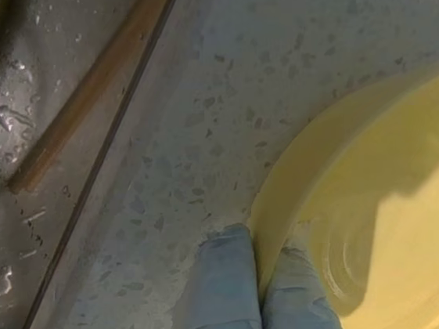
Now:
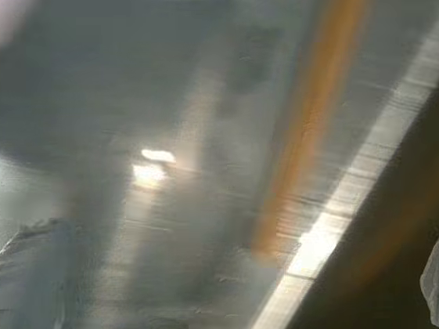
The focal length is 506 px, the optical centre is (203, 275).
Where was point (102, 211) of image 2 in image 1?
out of view
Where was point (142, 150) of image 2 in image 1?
out of view
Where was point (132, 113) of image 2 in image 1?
out of view
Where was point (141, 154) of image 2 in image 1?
out of view
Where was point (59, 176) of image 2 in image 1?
out of view
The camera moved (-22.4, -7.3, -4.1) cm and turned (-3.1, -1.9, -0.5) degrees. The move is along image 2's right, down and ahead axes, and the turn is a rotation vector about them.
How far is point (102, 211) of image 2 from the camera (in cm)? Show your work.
In image 1: out of view, so can't triangulate
Depth ≈ 28.6 cm
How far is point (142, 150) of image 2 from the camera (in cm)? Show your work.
In image 1: out of view, so can't triangulate
Depth ≈ 28.1 cm
